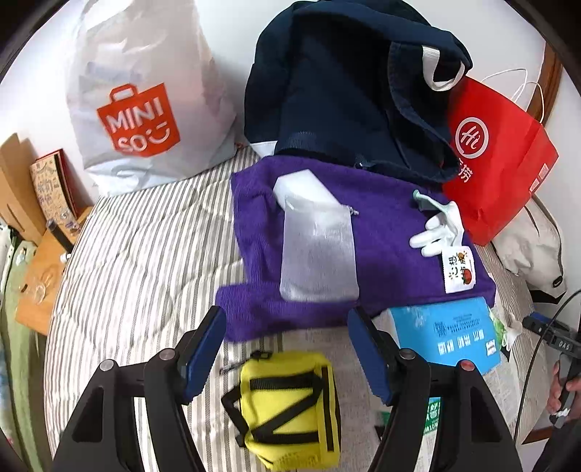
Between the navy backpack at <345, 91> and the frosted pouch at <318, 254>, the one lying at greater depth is the navy backpack.
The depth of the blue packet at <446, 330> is 14.8cm.
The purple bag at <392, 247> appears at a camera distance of 27.0cm.
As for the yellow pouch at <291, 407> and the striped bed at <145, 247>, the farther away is the striped bed.
